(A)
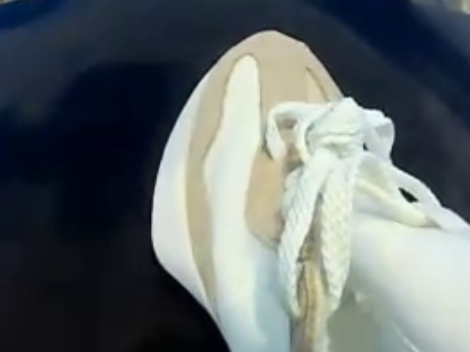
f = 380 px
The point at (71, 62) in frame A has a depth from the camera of 32.9 centimeters.
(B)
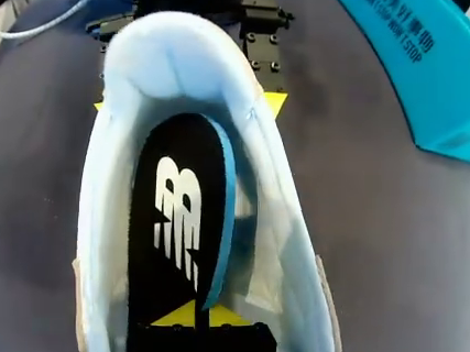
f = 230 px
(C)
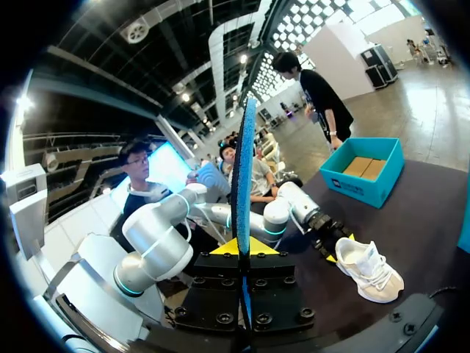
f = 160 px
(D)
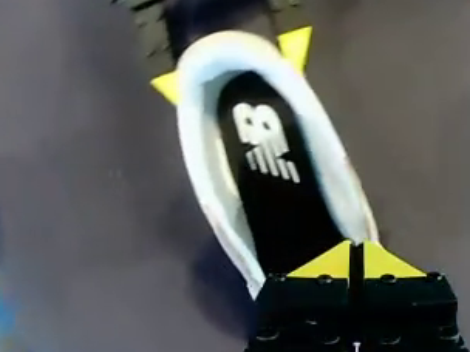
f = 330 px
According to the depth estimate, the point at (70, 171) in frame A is 26.7 centimeters from the camera.
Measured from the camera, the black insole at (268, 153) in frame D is 20.5 centimeters away.
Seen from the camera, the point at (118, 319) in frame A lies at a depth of 21.4 centimeters.
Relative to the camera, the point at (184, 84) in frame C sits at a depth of 475.5 centimeters.
